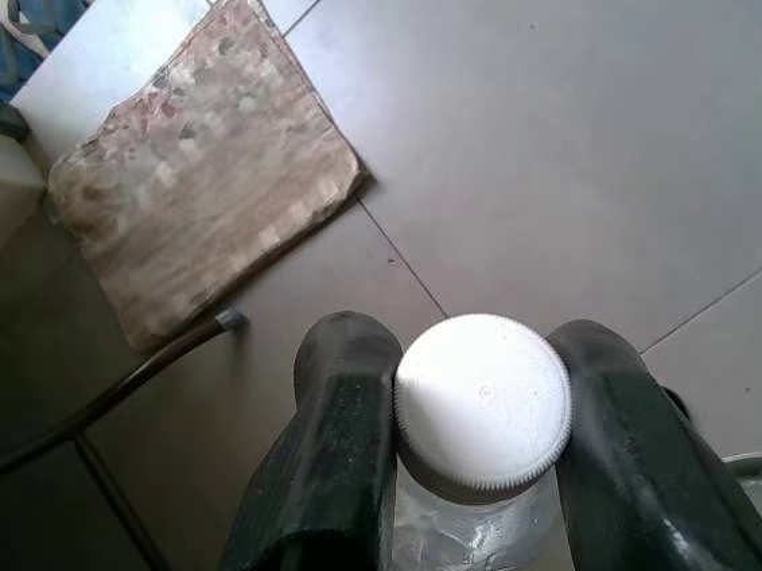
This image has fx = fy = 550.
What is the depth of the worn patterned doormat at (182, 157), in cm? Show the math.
Actual size ≈ 29.5 cm
Opposite edges: (135, 94), (263, 263)
Size in pixels = √((263 − 135)² + (263 − 94)²) = 212 px
Distance from the camera = focal length × actual size / size in pixels = 550 × 29.5 / 212 = 76.5 cm
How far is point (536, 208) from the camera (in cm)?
64.6
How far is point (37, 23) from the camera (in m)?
0.818
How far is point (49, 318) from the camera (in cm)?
81.0
